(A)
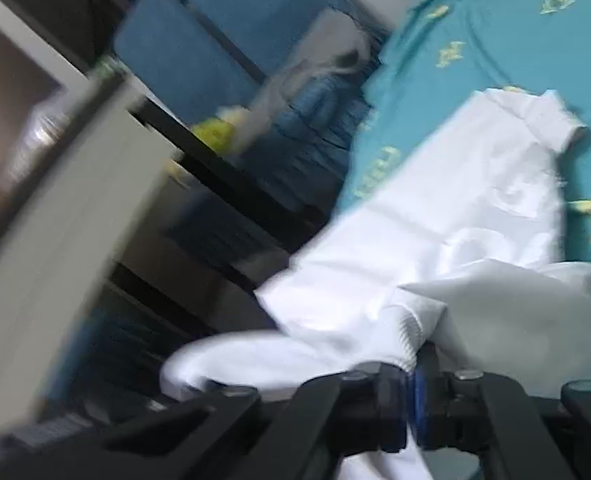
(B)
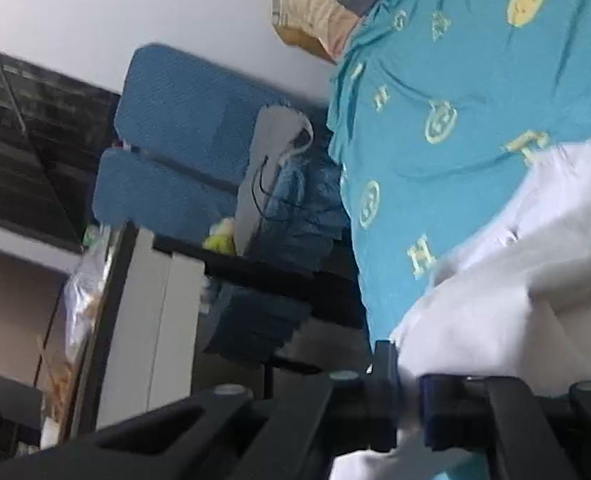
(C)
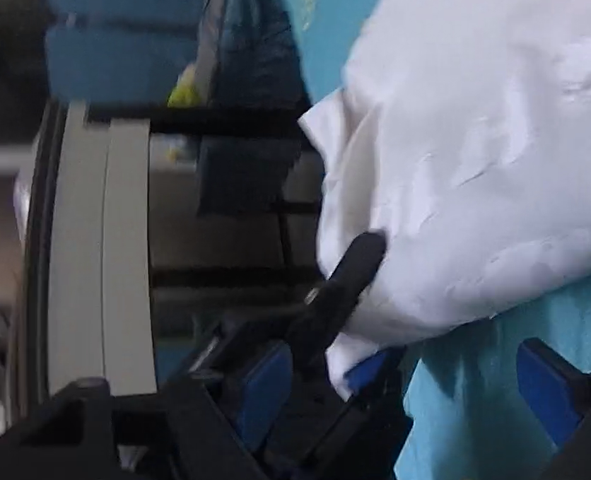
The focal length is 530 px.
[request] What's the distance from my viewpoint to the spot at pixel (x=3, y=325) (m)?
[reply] About 2.03 m.
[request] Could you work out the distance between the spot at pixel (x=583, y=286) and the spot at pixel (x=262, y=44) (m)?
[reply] About 1.07 m.
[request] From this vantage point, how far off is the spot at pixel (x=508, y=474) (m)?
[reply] About 0.24 m.
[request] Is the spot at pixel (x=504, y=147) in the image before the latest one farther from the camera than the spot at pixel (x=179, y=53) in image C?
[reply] No.
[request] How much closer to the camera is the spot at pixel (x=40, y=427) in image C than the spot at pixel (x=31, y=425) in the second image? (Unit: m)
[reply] 2.02 m.
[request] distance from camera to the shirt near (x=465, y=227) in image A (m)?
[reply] About 0.34 m.
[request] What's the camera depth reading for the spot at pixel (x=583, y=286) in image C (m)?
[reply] About 0.18 m.
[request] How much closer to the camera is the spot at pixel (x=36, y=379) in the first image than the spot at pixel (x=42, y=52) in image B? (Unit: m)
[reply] 0.85 m.
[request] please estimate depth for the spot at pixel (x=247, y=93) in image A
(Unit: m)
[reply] About 1.54 m.
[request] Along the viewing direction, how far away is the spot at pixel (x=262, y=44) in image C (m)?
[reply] About 1.13 m.
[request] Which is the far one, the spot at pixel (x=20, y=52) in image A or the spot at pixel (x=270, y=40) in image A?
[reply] The spot at pixel (x=20, y=52) in image A.
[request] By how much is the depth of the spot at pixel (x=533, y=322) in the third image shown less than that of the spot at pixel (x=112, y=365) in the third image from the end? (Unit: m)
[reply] 1.52 m.
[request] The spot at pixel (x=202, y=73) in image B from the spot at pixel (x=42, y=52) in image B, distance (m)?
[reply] About 0.57 m.
